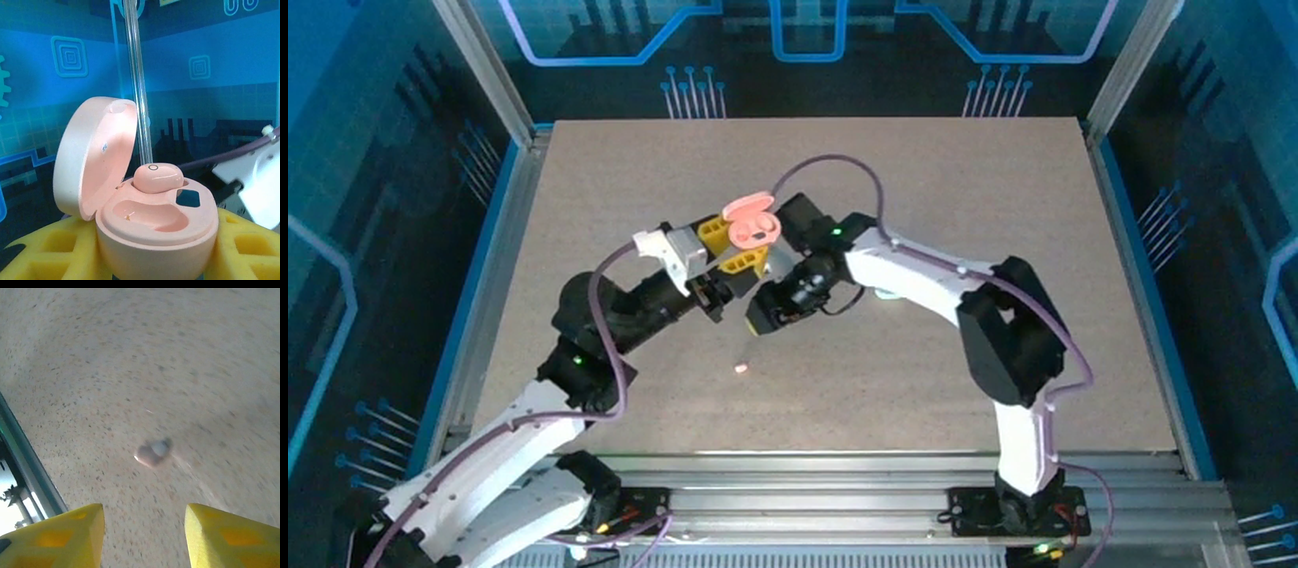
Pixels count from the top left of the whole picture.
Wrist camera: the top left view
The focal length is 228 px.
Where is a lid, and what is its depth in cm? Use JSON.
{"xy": [93, 154], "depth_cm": 7.5}
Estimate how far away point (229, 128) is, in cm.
75.0
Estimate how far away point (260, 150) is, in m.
0.21
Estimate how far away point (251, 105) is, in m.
0.69
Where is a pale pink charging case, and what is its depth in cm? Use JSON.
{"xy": [157, 236], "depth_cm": 5.7}
